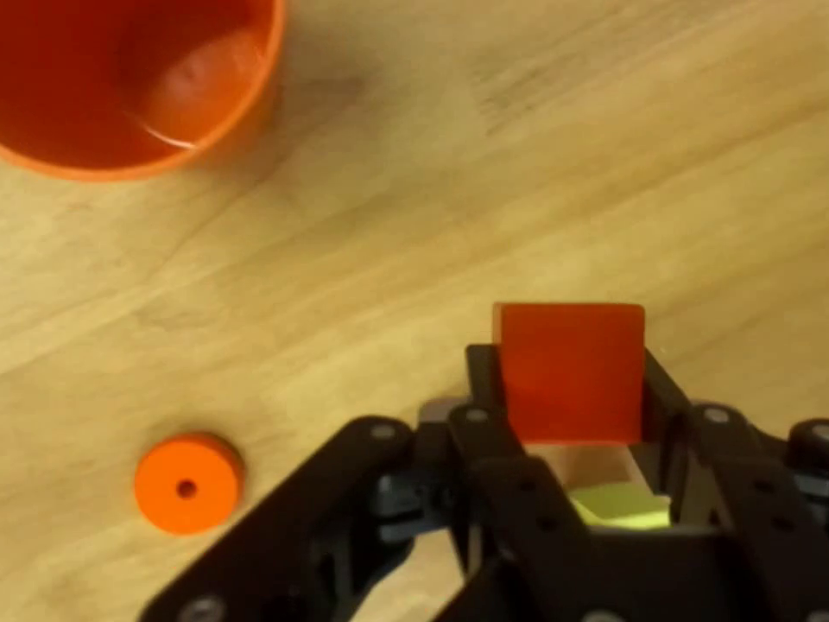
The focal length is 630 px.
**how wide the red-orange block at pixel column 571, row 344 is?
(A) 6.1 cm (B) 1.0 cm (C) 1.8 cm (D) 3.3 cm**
(D)

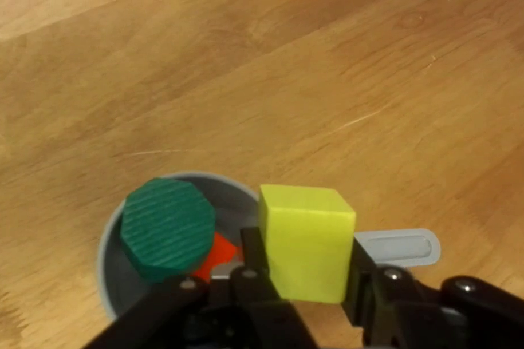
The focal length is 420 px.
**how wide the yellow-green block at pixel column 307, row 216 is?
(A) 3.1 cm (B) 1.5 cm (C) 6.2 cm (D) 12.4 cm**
(A)

